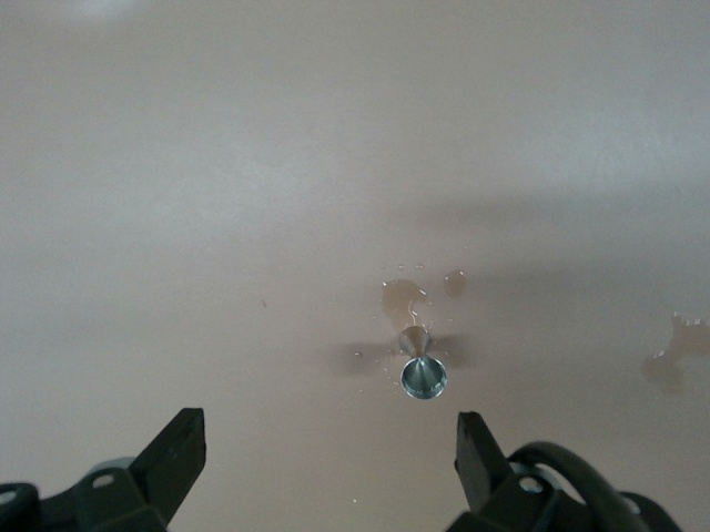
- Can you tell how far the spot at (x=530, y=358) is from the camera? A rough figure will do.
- ~56 centimetres.
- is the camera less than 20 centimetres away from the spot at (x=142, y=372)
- Nope.
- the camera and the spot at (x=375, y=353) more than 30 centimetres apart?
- Yep.
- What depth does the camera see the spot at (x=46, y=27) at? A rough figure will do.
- ~51 centimetres.
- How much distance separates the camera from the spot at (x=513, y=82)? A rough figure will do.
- ~51 centimetres.
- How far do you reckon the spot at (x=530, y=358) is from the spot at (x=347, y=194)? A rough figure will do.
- ~32 centimetres.
